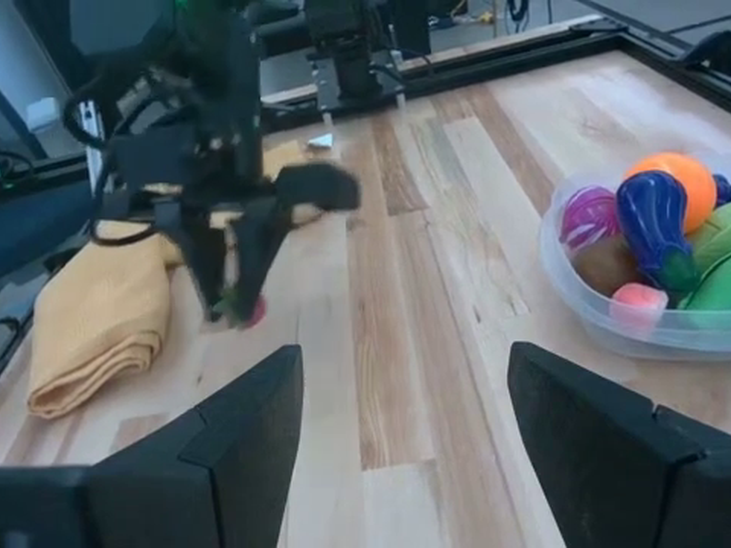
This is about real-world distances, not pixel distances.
I'm wondering how far point column 393, row 29 is from point column 296, row 518. The distance is about 103.4 cm.
I'm wondering how far point column 323, row 480 is from point column 603, row 504. The distance is about 24.3 cm.
I'm wondering how far point column 102, row 347 is from point column 533, row 317. The distance is about 33.3 cm.
